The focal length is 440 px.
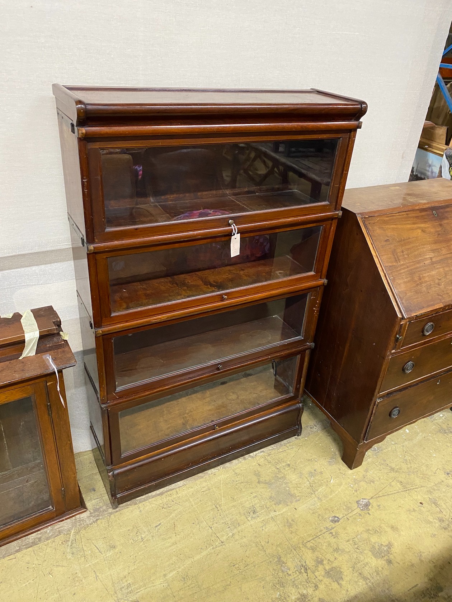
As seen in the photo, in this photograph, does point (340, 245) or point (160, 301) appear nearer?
point (160, 301)

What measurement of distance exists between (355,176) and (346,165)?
0.56 meters

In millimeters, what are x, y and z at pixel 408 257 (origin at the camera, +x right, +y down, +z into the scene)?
(613, -148, 1468)

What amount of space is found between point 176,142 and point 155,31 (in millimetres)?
412

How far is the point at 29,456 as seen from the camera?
4.43 ft

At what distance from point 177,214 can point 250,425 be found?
925 millimetres

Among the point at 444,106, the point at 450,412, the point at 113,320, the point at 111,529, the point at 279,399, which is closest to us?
the point at 113,320

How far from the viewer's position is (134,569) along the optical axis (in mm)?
1377

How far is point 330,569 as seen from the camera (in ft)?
4.67

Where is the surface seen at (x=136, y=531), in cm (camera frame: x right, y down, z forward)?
(-31, 79, 149)

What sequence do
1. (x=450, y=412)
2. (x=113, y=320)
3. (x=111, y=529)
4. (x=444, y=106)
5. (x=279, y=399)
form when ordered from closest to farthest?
(x=113, y=320)
(x=111, y=529)
(x=279, y=399)
(x=450, y=412)
(x=444, y=106)

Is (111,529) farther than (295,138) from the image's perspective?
Yes

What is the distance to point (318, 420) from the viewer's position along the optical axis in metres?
1.99

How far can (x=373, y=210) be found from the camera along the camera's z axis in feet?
4.87

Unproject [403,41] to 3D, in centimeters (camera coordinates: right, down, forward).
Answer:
(67, -98, 164)

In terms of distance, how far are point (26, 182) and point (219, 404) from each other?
41.2 inches

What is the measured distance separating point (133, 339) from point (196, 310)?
0.29 m

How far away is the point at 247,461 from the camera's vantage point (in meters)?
1.77

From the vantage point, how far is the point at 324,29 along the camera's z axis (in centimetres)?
147

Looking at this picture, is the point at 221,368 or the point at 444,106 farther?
the point at 444,106

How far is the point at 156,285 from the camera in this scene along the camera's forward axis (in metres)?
1.34

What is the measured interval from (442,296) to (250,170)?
0.78 meters

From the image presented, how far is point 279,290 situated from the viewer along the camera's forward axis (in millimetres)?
1448
